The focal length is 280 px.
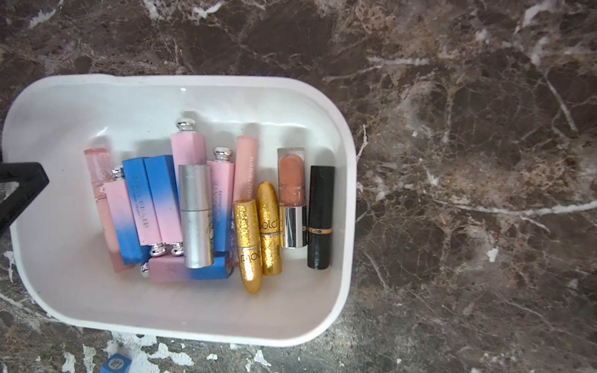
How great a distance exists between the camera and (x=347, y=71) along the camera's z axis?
9.20 inches

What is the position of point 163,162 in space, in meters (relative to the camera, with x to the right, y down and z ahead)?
(-0.110, -0.018, 0.236)

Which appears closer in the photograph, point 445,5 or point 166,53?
point 445,5

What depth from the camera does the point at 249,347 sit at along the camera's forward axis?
264 mm

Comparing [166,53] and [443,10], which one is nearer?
[443,10]

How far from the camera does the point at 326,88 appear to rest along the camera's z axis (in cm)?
23.7

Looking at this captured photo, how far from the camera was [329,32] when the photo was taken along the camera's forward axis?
0.233 metres

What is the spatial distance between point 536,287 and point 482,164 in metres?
0.107

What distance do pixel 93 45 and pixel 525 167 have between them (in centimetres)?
37.4

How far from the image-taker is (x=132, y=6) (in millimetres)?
251

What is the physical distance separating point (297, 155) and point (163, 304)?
0.156 m

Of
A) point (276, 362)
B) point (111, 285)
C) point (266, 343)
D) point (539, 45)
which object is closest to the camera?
point (266, 343)

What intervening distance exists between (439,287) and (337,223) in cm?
10.7

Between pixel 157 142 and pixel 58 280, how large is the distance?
0.421 feet

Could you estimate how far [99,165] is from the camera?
0.833 feet

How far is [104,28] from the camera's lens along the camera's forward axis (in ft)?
0.838

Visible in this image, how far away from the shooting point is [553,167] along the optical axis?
0.221m

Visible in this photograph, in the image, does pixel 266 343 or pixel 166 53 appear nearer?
pixel 266 343

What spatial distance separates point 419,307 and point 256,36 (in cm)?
25.5

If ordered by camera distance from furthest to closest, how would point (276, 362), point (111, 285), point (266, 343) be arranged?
point (276, 362) → point (111, 285) → point (266, 343)

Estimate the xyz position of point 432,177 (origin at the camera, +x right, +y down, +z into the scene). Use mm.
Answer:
(110, -6, 232)

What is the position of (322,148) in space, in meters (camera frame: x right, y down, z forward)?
(0.020, -0.029, 0.238)

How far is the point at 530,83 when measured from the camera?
21.9 centimetres
